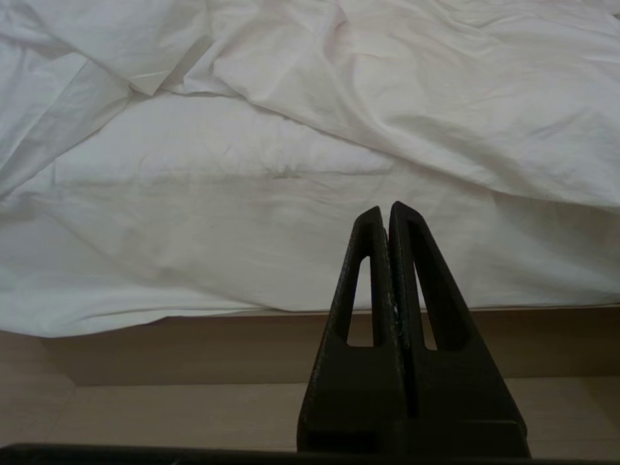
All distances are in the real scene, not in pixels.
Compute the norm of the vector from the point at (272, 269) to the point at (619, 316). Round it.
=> 57 centimeters.
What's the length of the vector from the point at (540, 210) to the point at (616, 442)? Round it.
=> 53 centimeters.
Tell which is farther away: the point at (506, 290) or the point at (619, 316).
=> The point at (619, 316).
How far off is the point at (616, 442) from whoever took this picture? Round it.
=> 70 centimeters.
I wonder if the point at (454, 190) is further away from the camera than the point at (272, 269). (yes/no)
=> No.
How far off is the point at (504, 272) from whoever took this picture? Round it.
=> 53 centimeters.
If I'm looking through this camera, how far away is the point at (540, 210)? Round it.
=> 48 centimeters.
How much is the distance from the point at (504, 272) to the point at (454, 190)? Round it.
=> 14 centimeters.
